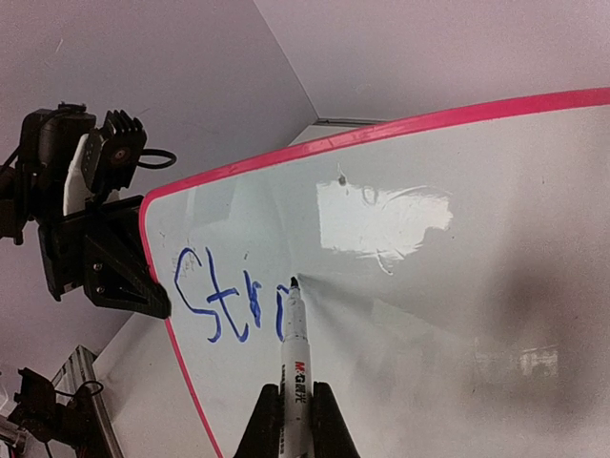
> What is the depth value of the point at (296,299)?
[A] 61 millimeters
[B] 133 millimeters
[B]
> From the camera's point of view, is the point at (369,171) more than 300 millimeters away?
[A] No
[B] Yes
[A]
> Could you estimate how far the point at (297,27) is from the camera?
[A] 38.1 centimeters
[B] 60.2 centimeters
[B]
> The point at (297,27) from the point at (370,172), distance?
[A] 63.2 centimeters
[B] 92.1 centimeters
[A]
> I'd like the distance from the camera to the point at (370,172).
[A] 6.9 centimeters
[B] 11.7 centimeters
[B]
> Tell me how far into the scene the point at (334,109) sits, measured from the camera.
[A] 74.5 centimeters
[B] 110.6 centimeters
[A]
